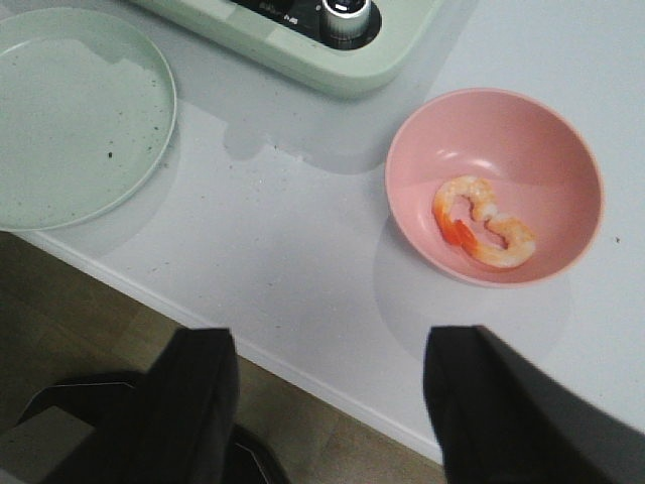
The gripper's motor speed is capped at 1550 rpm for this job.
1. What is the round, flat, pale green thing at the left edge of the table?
It is a plate.
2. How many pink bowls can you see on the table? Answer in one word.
One
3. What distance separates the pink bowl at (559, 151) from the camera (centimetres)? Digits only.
33.1
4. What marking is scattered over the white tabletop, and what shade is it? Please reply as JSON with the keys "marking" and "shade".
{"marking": "small specks", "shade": "dark"}
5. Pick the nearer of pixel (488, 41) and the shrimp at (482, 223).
shrimp at (482, 223)
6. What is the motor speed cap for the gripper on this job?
1550 rpm
